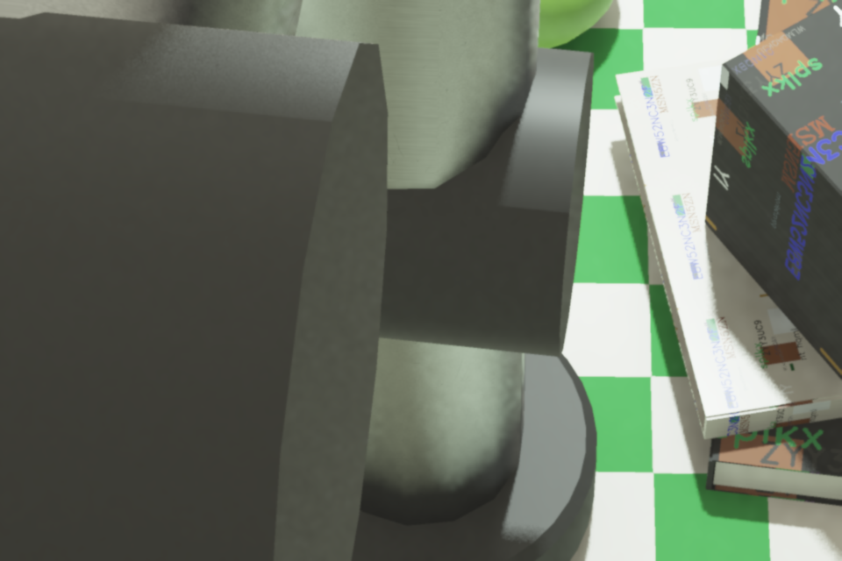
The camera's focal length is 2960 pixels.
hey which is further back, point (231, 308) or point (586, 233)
Point (586, 233)
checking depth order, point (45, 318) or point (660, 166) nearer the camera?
Point (45, 318)
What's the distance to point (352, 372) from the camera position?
Roughly 38.2cm
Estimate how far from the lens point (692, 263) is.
Roughly 104.1cm
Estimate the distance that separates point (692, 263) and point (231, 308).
Roughly 72.8cm
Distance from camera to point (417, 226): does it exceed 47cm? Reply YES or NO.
YES
